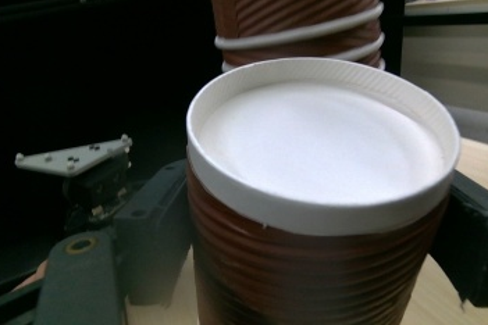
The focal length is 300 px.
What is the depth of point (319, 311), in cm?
6.5
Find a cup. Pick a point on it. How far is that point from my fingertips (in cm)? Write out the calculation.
Where the fingertips would meet: at (300, 175), depth ~ 11.2 cm
Cup: at (323, 143), depth ~ 7.5 cm
Forward = object depth - fingertip depth = 7.5 - 11.2 = -3.7 cm
Right of the fingertips ~ 0.3 cm
Down from the fingertips ~ -1.0 cm
Total distance = sqrt(forward**2 + right**2 + down**2) = sqrt((-3.7)**2 + 0.3**2 + (-1.0)**2) = 3.8 cm
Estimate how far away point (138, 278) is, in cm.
6.9
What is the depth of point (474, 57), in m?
1.339
